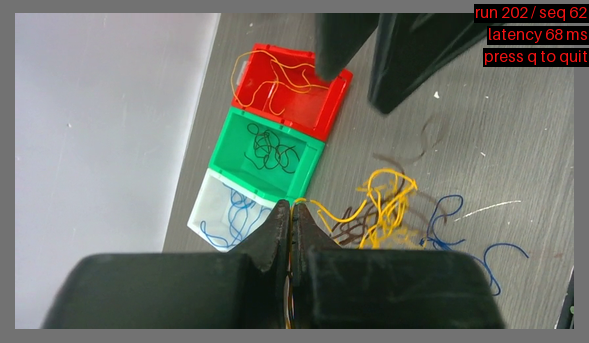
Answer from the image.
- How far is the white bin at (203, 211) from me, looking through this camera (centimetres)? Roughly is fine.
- 55 cm
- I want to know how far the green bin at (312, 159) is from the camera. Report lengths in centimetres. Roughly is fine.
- 47 cm
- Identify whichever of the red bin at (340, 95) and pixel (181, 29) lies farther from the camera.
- Pixel (181, 29)
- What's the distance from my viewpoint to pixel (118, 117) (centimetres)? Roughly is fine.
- 56 cm
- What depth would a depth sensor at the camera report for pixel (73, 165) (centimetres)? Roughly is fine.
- 52 cm
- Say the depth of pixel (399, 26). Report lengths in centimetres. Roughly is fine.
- 11 cm
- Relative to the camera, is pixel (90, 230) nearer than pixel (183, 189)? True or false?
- True
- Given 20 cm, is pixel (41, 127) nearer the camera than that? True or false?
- False
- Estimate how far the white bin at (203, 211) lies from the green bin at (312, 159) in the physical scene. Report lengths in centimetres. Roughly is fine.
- 24 cm
